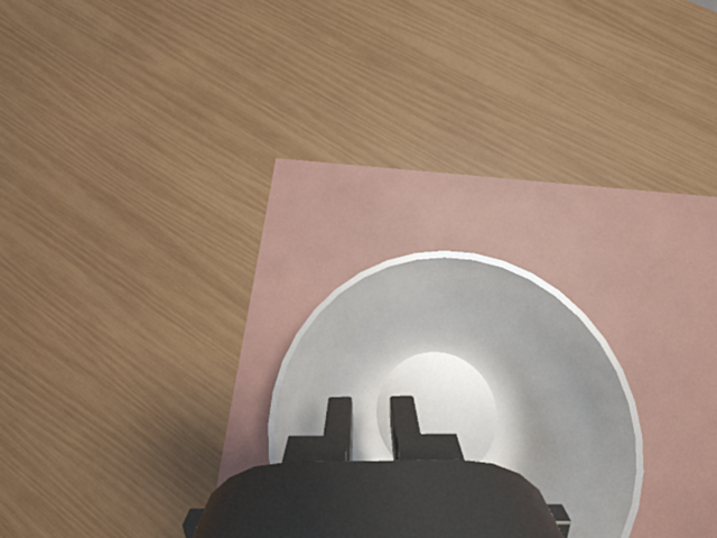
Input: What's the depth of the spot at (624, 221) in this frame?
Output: 9.8 in
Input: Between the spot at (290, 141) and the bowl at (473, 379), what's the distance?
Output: 8.2 in
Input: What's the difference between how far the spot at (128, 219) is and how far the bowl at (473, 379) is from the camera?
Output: 1.6 in
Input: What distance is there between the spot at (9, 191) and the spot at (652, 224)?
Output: 18.1 in
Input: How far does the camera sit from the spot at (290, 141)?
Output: 10.9 in
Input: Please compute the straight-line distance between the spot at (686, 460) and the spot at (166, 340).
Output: 13.0 in
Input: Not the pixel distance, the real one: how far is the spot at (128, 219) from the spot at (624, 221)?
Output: 13.6 in
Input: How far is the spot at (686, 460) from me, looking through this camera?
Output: 8.6 in
